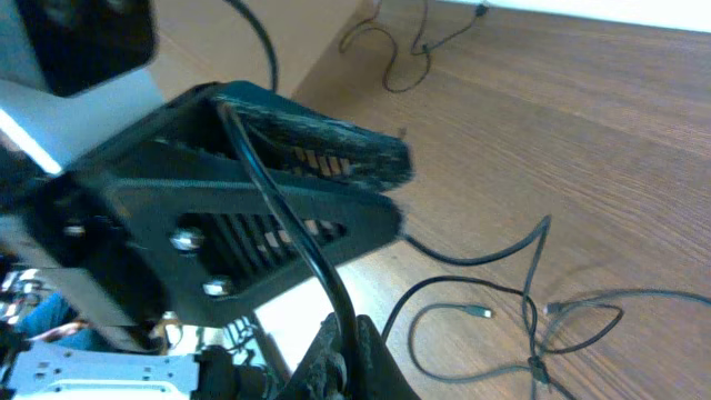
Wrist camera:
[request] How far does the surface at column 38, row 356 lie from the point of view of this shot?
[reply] 37.0 centimetres
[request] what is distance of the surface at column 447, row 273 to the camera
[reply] 50.6 centimetres
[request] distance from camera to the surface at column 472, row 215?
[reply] 51.7 centimetres
